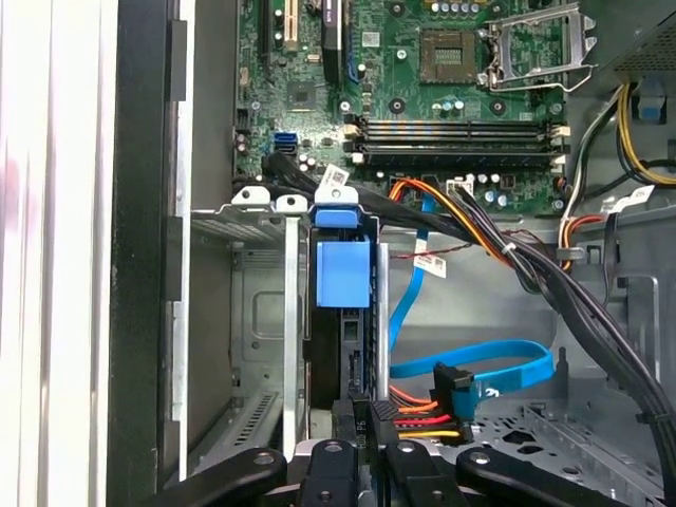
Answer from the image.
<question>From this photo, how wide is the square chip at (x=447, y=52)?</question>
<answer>40 millimetres</answer>
